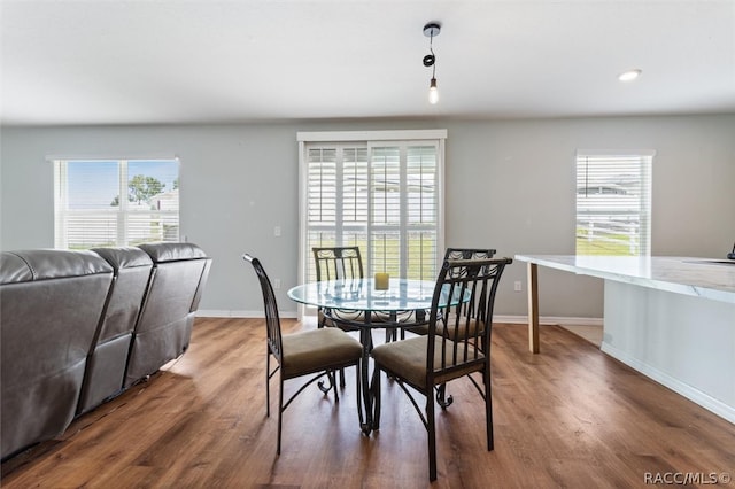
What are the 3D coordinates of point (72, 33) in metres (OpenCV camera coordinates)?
(-2.00, -1.43, 2.10)

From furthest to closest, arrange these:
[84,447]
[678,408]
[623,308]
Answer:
1. [623,308]
2. [678,408]
3. [84,447]

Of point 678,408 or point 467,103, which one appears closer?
point 678,408

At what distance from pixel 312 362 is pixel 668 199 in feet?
14.1

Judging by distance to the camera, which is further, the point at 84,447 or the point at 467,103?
the point at 467,103

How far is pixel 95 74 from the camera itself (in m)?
2.63

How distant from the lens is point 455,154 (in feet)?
11.9

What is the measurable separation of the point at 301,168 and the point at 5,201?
3902 millimetres

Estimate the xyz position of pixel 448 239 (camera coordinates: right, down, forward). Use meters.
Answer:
(0.96, -0.06, 3.67)

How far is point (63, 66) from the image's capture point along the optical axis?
2.51m

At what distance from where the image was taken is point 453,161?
12.0ft

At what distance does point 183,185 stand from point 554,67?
4091 mm

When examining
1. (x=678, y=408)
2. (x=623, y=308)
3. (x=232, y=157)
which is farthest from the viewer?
(x=232, y=157)

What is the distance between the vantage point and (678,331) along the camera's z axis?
205 centimetres

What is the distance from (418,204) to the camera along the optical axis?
361cm

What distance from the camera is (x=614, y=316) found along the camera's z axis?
2619 millimetres

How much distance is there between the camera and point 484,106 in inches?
127

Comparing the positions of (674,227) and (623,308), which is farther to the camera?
(674,227)

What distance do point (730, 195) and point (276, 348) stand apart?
4.99 m

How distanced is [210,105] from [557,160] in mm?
3880

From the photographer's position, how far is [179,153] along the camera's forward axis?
12.6 ft

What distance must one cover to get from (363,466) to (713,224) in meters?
4.57

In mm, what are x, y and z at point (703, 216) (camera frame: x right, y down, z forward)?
(3757, -315, 3465)
